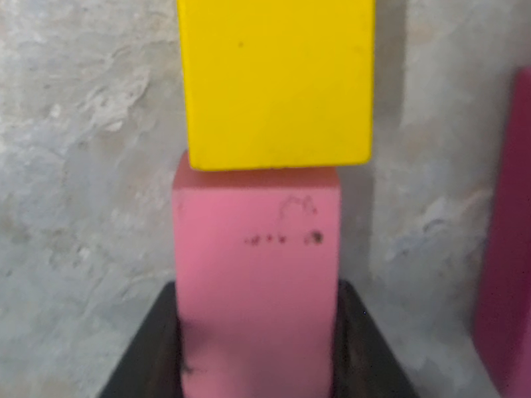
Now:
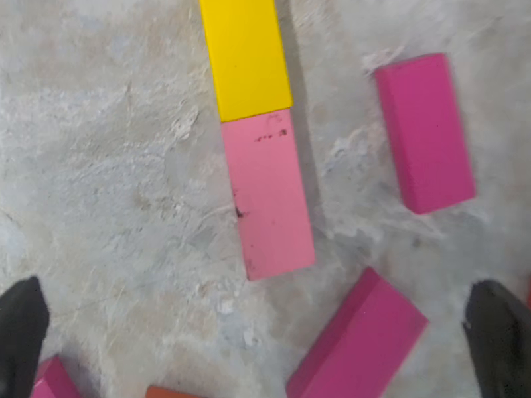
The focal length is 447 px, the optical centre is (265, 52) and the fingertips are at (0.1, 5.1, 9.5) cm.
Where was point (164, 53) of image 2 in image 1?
out of view
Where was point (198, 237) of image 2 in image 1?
[118, 309]
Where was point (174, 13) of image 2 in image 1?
out of view
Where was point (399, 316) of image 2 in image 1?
out of view
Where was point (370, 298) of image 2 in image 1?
out of view
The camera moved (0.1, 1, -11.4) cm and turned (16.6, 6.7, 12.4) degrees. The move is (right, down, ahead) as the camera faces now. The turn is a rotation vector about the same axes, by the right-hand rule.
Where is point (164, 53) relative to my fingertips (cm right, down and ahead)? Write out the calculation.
Same point in image 1: out of view, so can't triangulate
Depth by eye: about 18.9 cm
Right of the camera = (x - centre x) * depth / focal length = (164 - 265) * 18.9 / 447 = -4.3 cm
Down from the camera = (y - centre y) * depth / focal length = (53 - 52) * 18.9 / 447 = 0.0 cm
From the fingertips = (right, down, depth) - fingertips = (-4.3, 0.0, 18.9) - (0.1, 5.1, 9.5) = (-4.4, -5.1, 9.4) cm
Between the fingers? no
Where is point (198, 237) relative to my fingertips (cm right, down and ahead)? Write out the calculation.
Same point in image 1: (118, 309)
Lens distortion: small
Without the rotation = (118, 309) rotated by (-16.6, -6.7, -12.4) degrees = (103, 588)
Shift in y = 588 - 237 = 351 px
Pixels from centre = 588 - 52 = 536 px
Depth = (focal length * move down - pixels from centre * move ahead) / shift = (447 * 1 - 536 * (-11.4)) / 351 = (447 - (-6110.4)) / 351 = 6557.4 / 351 = 18.7 cm
Right of the camera: about -2.8 cm
Down from the camera: about 7.3 cm
From the fingertips = (right, down, depth) - fingertips = (-2.8, 7.3, 18.7) - (0.1, 5.1, 9.5) = (-2.9, 2.2, 9.2) cm
Between the fingers? no
